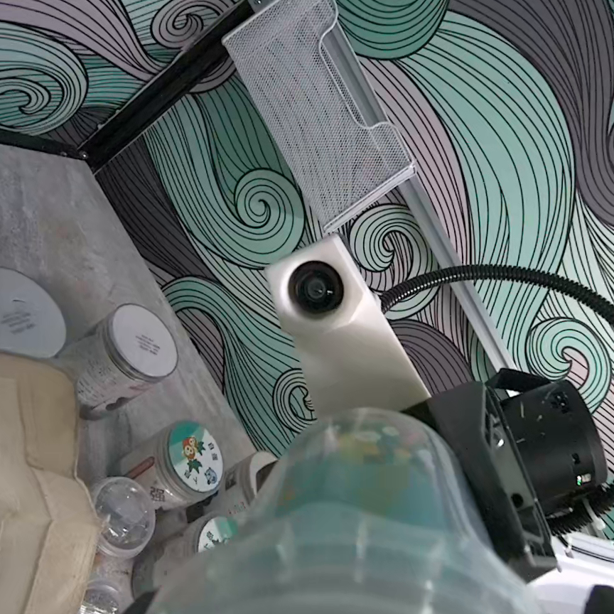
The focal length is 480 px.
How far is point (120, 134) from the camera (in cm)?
76.2
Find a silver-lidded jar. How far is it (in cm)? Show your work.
Pixel: (123, 357)
Edges: (93, 328), (140, 393)
Size in pixels = √((140 - 93)² + (393 - 328)²) = 80 px
Physical size ≈ 7.8 cm
Depth = focal length · physical size / size in pixels = 480 · 7.8 / 80 = 46.8 cm
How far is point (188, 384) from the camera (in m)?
0.701
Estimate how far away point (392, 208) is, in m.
0.726
